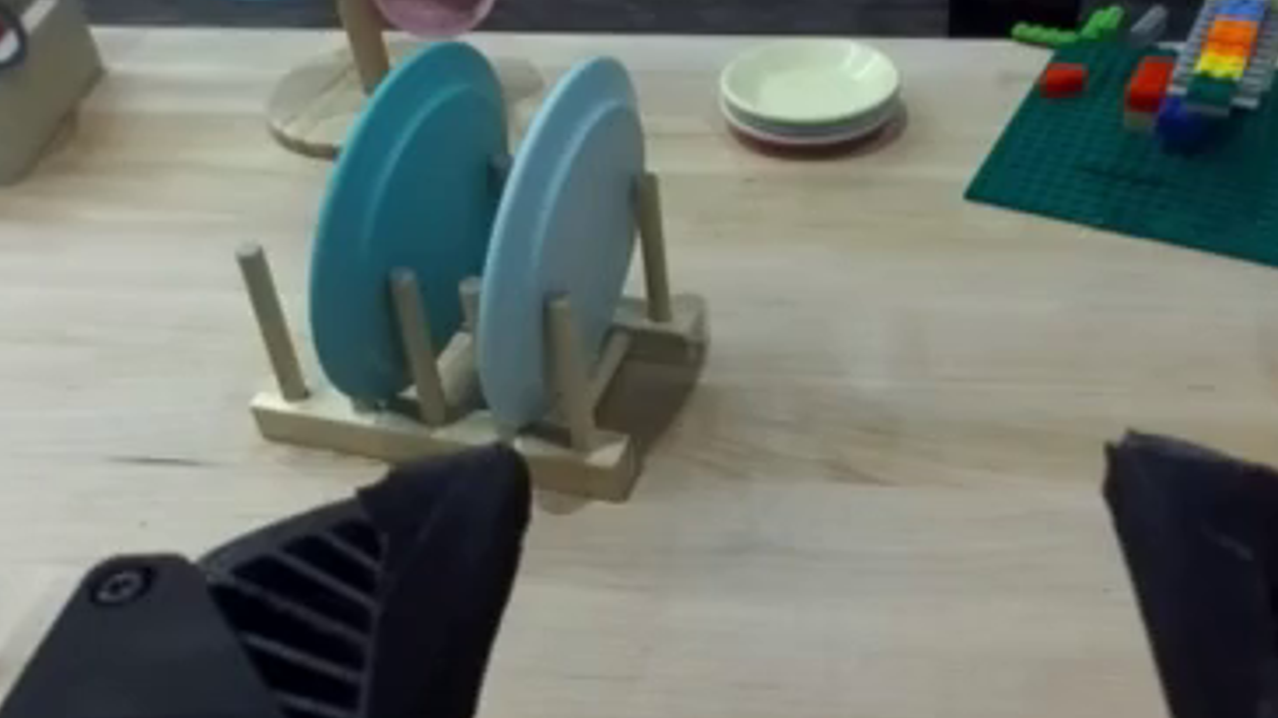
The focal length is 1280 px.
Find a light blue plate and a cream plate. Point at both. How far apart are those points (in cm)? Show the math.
Light blue plate: at (411, 183), depth ~ 36.4 cm
Cream plate: at (807, 78), depth ~ 57.8 cm
Difference across the image ~ 13.7 cm
Depth difference = 57.8 - 36.4 = 21.4 cm
Straight-line distance = sqrt(difference across the image**2 + depth difference**2) = sqrt(13.7**2 + 21.4**2) = 25.4 cm
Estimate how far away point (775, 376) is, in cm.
44.0
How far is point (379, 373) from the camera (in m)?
0.382
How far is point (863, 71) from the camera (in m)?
0.575
